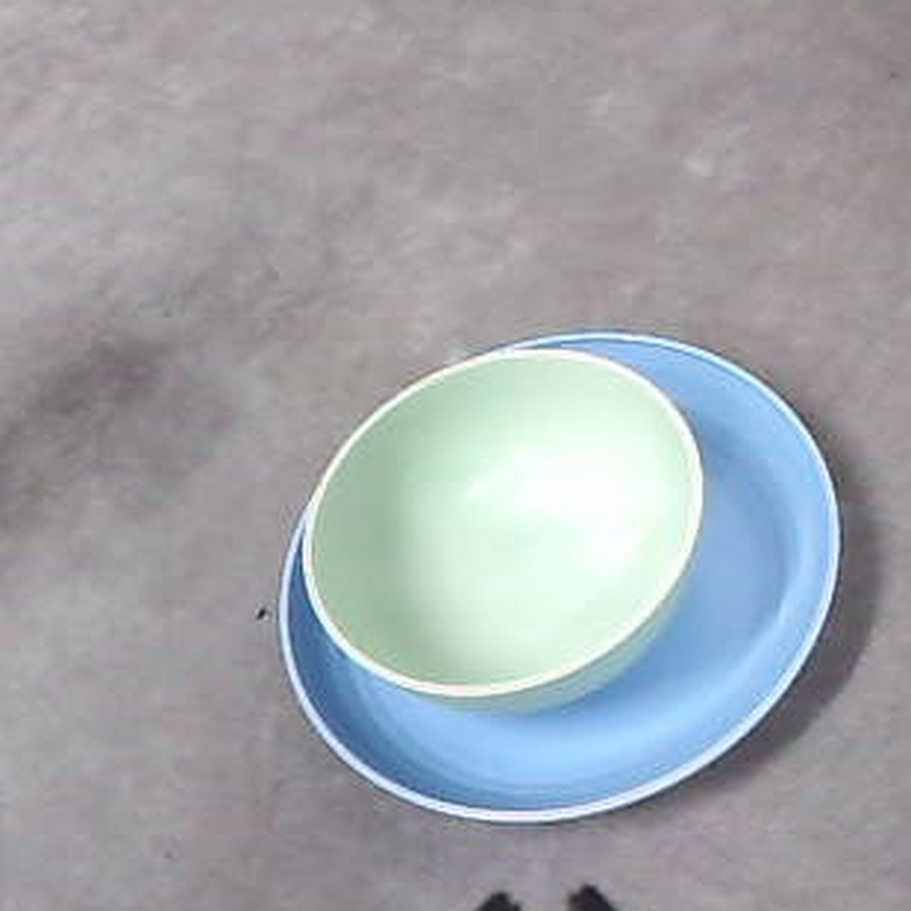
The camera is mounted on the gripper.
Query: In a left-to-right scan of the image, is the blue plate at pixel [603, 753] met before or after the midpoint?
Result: After
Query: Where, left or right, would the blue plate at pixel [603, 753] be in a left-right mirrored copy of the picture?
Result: Left
